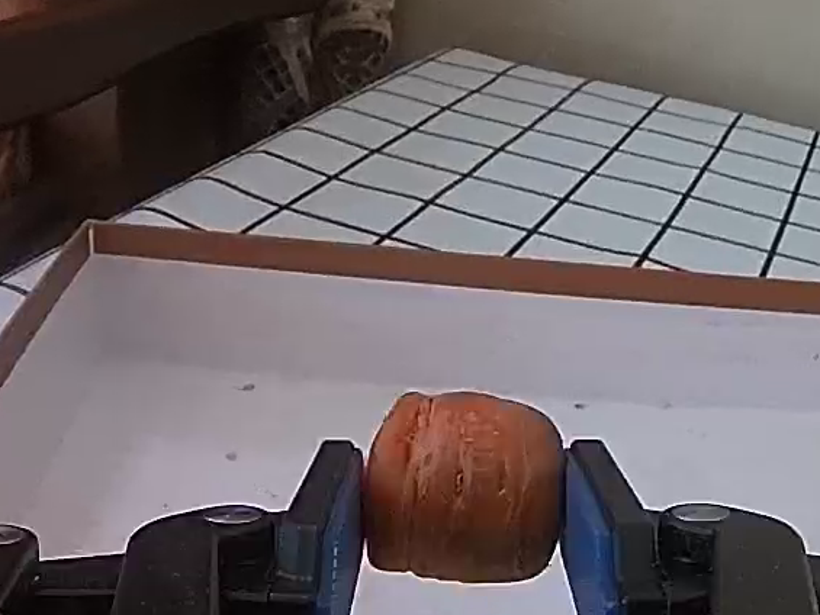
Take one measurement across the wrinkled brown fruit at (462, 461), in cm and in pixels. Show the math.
Actual span ≈ 2.6 cm
Edges: (456, 582), (466, 392)
Apparent span = √((466 − 456)² + (582 − 392)²) = 190 px
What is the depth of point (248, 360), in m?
0.323
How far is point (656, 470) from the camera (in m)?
0.301
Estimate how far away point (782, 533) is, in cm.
9.7
